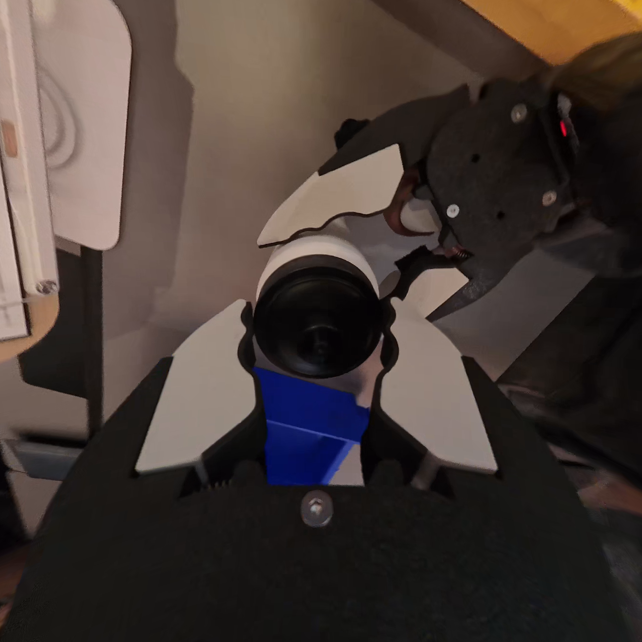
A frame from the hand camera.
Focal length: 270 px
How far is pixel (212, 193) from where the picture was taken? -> Approximately 29.6 centimetres
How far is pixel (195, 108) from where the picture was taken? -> Approximately 25.9 centimetres
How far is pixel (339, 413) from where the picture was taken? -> Approximately 38.0 centimetres
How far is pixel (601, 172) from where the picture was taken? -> Approximately 6.6 centimetres
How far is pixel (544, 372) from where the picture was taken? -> Approximately 42.2 centimetres
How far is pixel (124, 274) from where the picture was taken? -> Approximately 34.1 centimetres
